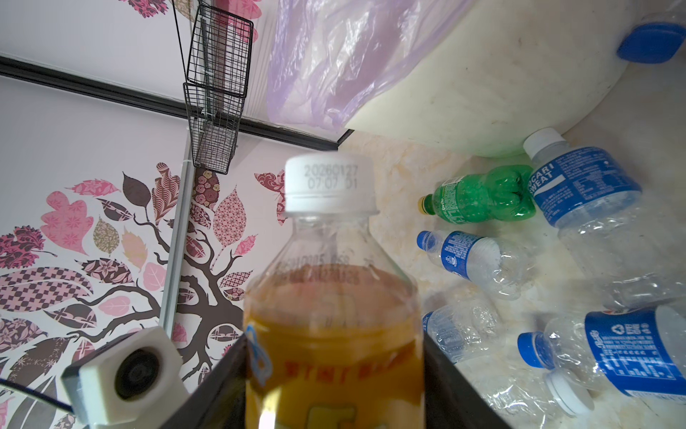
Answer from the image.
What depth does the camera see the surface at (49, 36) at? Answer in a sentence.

The surface at (49, 36) is at a depth of 19.5 inches.

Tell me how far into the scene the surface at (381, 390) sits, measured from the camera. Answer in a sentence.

From the viewpoint of this photo, the surface at (381, 390) is 2.5 inches away.

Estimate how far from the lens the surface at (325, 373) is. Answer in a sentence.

The picture puts the surface at (325, 373) at a depth of 2.4 inches.

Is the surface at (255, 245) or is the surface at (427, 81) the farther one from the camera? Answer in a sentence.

Of the two, the surface at (255, 245) and the surface at (427, 81), the farther is the surface at (255, 245).

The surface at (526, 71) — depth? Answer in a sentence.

The estimated depth of the surface at (526, 71) from the camera is 7.6 inches.

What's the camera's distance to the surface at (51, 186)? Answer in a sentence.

The surface at (51, 186) appears at a camera distance of 22.0 inches.

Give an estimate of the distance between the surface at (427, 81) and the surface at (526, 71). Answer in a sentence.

The surface at (427, 81) and the surface at (526, 71) sit about 3.5 inches from each other.

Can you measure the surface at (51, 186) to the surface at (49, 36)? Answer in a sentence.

As the crow flies, the surface at (51, 186) to the surface at (49, 36) is 11.8 inches.

